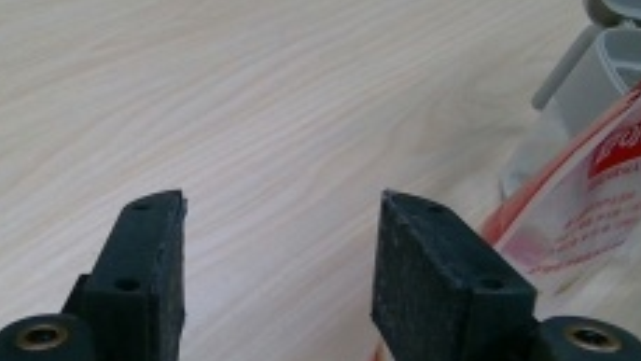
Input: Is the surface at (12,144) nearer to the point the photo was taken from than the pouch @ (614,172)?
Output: No
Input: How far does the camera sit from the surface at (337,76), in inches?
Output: Looks like 17.1 inches.
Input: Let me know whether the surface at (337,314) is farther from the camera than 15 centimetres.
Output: Yes
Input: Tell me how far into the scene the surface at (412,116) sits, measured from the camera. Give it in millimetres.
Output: 422 millimetres.
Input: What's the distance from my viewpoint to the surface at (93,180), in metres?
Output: About 0.321 metres from the camera.
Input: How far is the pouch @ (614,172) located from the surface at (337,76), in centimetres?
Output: roughly 28.3 centimetres
